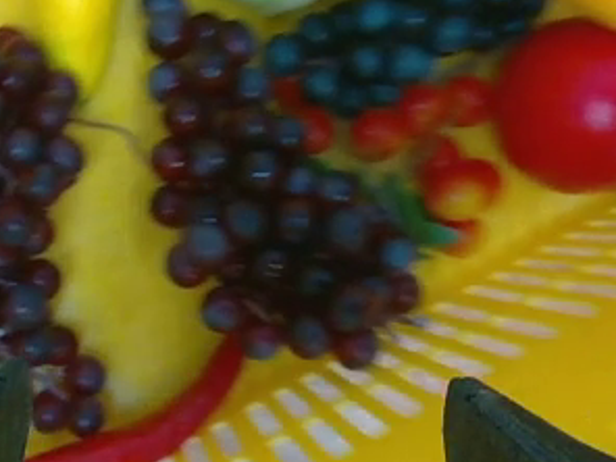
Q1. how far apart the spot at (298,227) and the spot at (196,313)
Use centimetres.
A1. I get 7.3 cm.

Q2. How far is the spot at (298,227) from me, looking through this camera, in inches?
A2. The camera is 13.2 in from the spot at (298,227).

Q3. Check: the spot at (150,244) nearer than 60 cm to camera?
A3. yes

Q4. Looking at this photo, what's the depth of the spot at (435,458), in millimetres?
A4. The spot at (435,458) sits about 253 mm away.

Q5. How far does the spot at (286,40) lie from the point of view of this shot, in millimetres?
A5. It's about 357 mm away.

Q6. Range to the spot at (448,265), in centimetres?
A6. Somewhere near 40.1 cm.

